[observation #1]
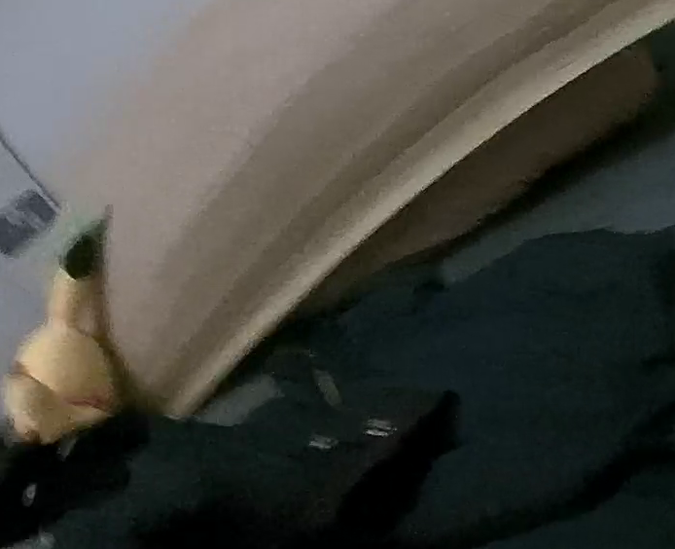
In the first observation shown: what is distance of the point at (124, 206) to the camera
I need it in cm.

75.6cm

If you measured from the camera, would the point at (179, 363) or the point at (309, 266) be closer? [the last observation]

the point at (309, 266)

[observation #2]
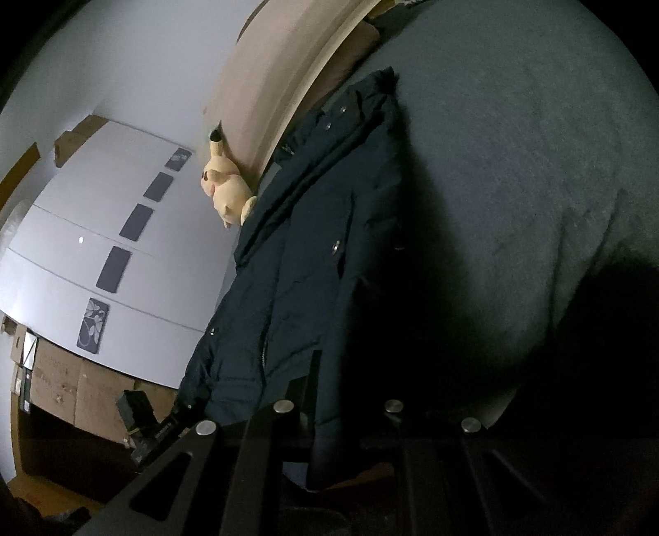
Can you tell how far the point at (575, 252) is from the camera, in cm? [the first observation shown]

35.1cm

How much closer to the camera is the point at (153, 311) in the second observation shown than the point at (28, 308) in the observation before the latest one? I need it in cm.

52.9cm

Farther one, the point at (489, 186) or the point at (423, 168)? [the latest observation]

the point at (423, 168)

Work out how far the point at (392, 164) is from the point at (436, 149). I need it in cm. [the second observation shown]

4.6cm

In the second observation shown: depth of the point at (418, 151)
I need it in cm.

19.6cm

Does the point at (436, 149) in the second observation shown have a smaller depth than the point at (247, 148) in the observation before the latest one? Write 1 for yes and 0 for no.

1

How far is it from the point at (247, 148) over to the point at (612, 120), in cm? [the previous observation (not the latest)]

37.7cm

